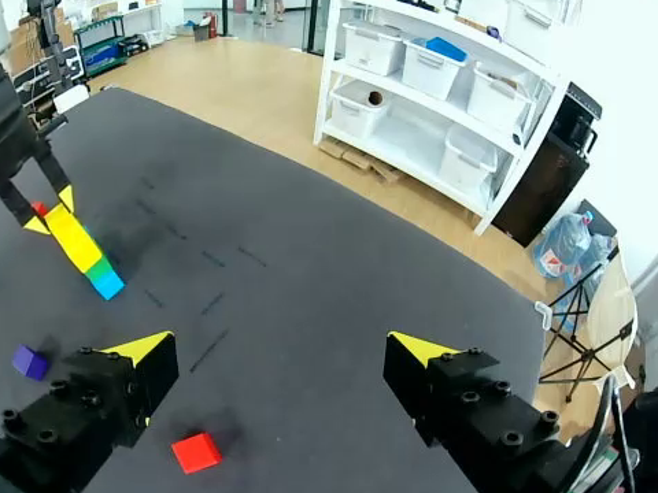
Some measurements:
depth check: point 246,52 beyond point 95,128?
1. No
2. Yes
=> 2
please estimate depth for point 229,67
1. 384.7 cm
2. 231.7 cm
=> 2
Find the real distance, not the image one, between point 233,143 and point 246,52.
1. 303.4 cm
2. 1200.8 cm
3. 152.5 cm
4. 603.6 cm
=> 1
Where along the depth axis is point 184,421, counting from the camera?
1. 21.0 cm
2. 13.4 cm
=> 1
